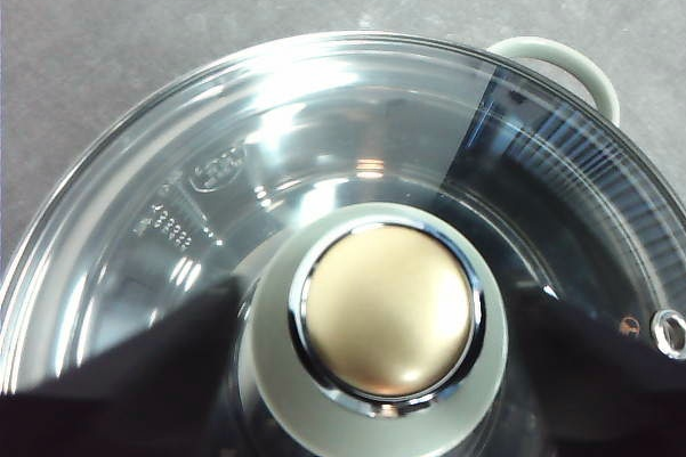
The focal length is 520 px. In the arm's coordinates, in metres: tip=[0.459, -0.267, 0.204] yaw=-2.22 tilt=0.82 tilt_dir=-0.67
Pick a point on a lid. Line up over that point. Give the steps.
Lid: at (292, 131)
Where the gripper would land: (373, 288)
Error right in the picture ≈ -0.033 m
Error up in the picture ≈ 0.083 m
Picture right, in the arm's axes = (cos(yaw), sin(yaw)) = (cos(-2.22), sin(-2.22)) = (-0.605, -0.797)
Picture up, in the arm's axes = (-sin(yaw), cos(yaw)) = (0.797, -0.605)
Move = error right × picture right + error up × picture up = -0.033 × (-0.605, -0.797) + 0.083 × (0.797, -0.605) = (0.086, -0.024) m
Target = tip + move = (0.459, -0.267) + (0.086, -0.024) = (0.545, -0.291) m
Length of the move = √(0.086² + (-0.024)²) = 0.089 m
Already lined up (within 0.02 m)? 0.089 ≥ 0.02, so no
